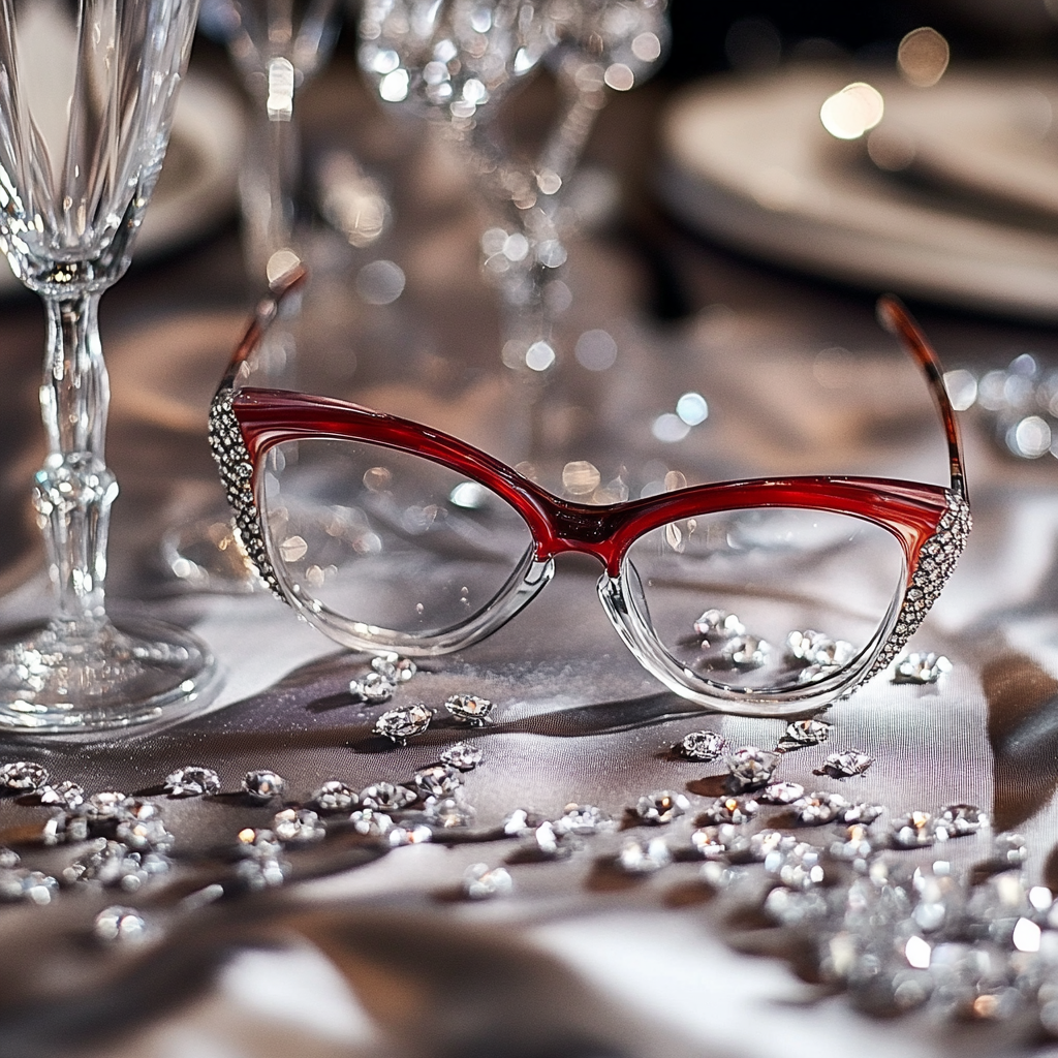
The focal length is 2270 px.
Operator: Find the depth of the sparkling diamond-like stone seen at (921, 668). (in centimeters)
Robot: ~42.4cm.
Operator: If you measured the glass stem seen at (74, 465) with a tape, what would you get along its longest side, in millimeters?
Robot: ~62mm.
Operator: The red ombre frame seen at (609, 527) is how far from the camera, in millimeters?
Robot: ~411mm.
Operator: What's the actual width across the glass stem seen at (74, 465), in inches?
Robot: ~0.5in.
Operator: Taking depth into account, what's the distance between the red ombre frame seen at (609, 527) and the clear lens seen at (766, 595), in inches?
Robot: ~2.3in.
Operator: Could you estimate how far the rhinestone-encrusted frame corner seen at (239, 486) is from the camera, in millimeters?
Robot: ~416mm.
